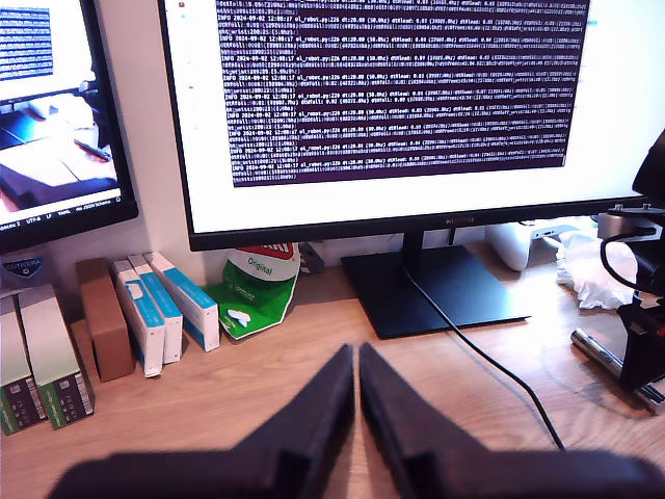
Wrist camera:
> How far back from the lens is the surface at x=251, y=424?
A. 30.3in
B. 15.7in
B.
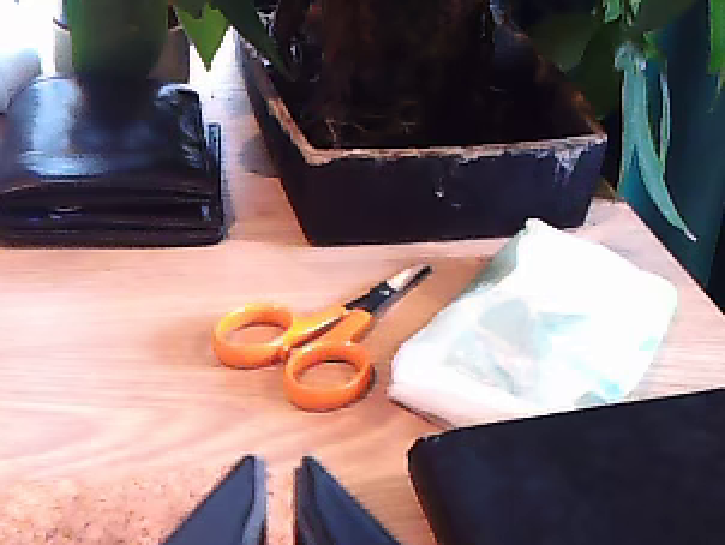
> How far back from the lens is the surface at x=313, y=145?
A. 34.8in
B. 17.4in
B.
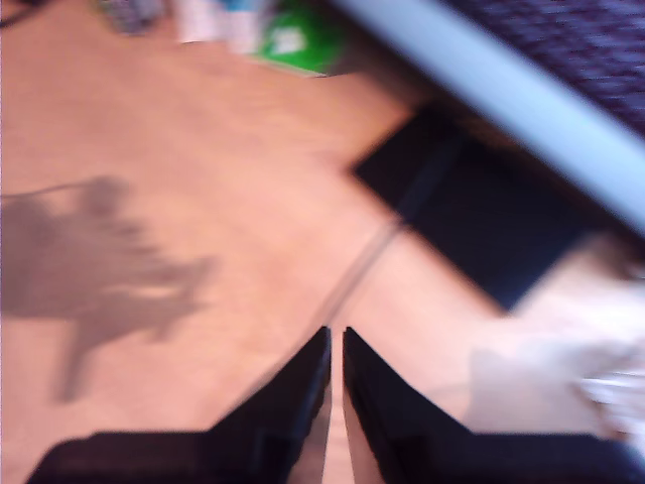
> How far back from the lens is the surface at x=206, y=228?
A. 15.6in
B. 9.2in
A.
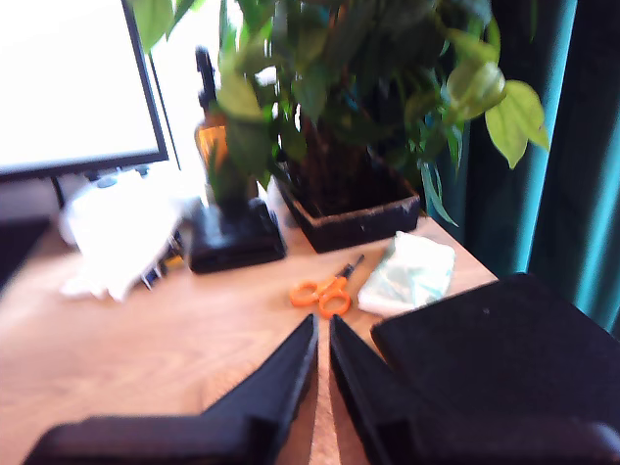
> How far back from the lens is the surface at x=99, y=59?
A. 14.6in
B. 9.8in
A.
